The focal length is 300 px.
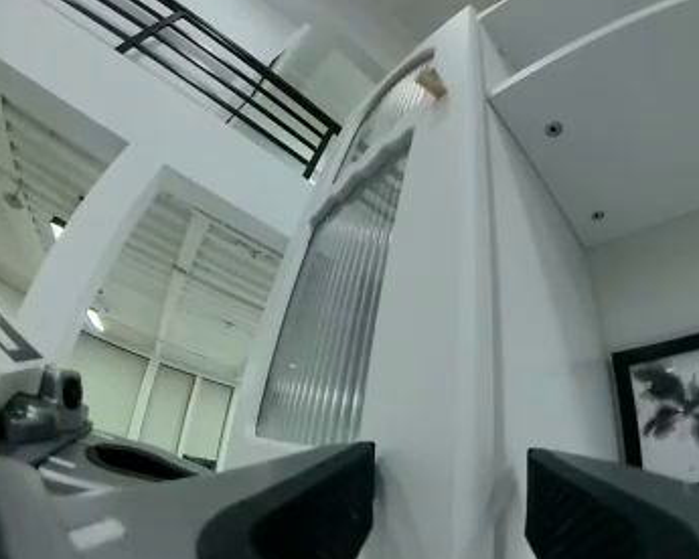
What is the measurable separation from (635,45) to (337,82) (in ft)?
13.179

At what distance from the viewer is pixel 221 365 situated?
522.8 cm

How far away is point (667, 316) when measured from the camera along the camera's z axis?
0.658ft

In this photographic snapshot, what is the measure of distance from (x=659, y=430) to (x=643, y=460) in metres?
0.034

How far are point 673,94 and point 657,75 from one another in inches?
0.98

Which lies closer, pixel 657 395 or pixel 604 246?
pixel 657 395

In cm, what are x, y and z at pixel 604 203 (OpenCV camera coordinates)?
(27.2, -9.2, 25.5)

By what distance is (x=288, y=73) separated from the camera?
344.0 centimetres

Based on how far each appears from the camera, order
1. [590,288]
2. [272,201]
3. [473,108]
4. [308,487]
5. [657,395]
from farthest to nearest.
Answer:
[272,201] > [590,288] > [657,395] > [473,108] > [308,487]

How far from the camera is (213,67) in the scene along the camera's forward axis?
6.953ft

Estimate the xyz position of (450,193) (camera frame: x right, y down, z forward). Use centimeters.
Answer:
(4.5, -4.1, 13.4)

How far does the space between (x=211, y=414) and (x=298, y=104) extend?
6.316 metres

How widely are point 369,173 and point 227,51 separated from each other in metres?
2.763

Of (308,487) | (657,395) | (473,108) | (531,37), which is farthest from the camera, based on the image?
(531,37)

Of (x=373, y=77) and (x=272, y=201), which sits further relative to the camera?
(x=373, y=77)

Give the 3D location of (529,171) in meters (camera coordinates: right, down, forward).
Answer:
(0.160, -0.106, 0.243)

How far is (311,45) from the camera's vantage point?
3163mm

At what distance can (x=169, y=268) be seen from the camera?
276.6 cm

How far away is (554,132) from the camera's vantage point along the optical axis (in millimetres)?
220

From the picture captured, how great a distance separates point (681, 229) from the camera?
0.699 feet

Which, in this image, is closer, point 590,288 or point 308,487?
point 308,487

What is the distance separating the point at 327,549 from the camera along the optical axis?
65 mm

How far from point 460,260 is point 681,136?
0.932 ft
